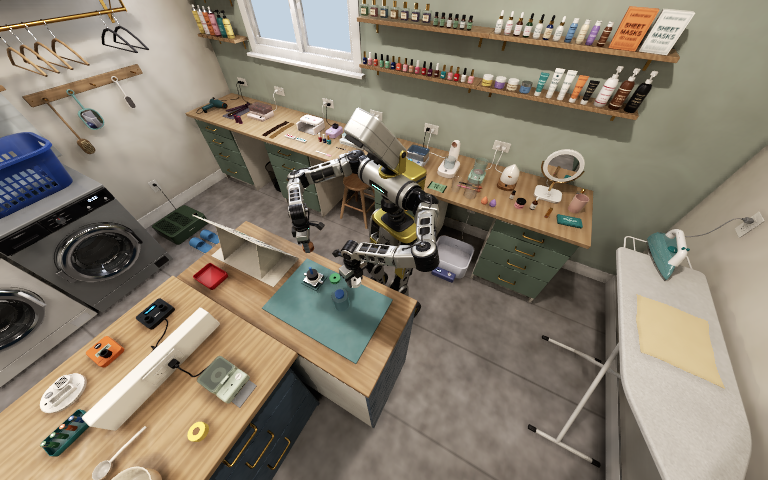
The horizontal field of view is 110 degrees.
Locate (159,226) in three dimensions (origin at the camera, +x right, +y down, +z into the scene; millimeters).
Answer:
(-2136, -128, 2582)

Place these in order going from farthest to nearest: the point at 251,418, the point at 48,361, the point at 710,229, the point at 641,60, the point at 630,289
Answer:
1. the point at 48,361
2. the point at 710,229
3. the point at 641,60
4. the point at 630,289
5. the point at 251,418

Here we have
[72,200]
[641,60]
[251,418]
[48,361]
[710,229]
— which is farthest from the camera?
[48,361]

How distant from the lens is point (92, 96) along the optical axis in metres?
2.077

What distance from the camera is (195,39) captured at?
2530 millimetres

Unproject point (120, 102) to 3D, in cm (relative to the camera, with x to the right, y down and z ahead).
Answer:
(-216.5, -112.9, 222.9)

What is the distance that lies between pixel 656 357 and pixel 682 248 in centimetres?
56.0

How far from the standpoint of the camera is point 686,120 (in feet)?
4.719

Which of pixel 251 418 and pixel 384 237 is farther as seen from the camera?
pixel 384 237

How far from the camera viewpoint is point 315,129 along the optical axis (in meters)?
2.348

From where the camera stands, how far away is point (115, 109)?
87.31 inches

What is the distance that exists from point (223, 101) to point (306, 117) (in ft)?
3.705

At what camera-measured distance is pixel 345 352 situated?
42.92 inches

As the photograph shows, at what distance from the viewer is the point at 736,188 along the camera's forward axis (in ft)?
4.702

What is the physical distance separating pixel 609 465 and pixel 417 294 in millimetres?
1464

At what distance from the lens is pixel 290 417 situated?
1325 millimetres

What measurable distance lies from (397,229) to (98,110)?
102.56 inches

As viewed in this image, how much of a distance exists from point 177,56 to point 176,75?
158mm

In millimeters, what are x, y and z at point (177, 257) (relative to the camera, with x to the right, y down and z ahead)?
(-1896, 161, 2492)

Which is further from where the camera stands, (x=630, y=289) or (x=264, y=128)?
(x=264, y=128)

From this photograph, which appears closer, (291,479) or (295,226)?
(295,226)

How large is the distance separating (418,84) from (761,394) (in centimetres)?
225.4

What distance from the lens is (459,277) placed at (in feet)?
7.667
